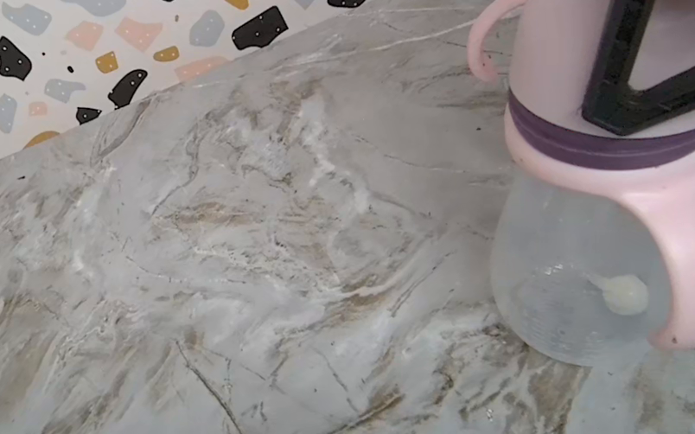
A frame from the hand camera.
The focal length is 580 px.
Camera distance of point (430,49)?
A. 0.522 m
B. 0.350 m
A
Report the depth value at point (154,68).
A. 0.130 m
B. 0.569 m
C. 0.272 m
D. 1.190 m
B
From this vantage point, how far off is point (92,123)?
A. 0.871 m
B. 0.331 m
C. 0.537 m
C
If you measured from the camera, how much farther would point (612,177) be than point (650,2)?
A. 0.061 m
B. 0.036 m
A
